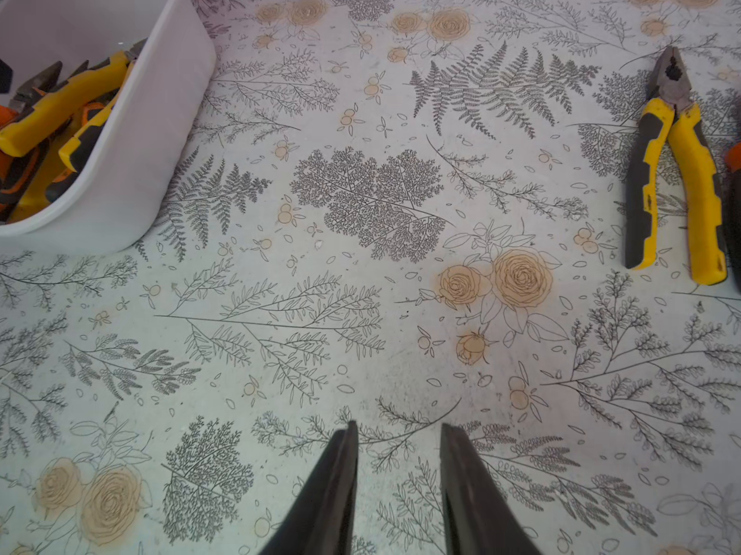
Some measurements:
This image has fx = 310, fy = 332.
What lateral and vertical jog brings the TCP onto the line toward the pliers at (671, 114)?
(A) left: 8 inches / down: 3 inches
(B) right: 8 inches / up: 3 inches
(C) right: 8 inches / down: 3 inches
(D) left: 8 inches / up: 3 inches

B

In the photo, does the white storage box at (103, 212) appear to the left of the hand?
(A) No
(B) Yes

B

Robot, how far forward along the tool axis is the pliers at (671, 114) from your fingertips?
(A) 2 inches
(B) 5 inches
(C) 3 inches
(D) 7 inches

D

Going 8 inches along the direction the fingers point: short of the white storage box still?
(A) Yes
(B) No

B

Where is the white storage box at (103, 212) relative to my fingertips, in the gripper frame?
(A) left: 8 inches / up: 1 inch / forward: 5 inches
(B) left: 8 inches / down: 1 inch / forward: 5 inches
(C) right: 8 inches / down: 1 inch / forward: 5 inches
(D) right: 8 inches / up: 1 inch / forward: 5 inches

A

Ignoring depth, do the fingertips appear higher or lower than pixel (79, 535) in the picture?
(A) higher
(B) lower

A

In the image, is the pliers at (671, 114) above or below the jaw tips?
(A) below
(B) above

B

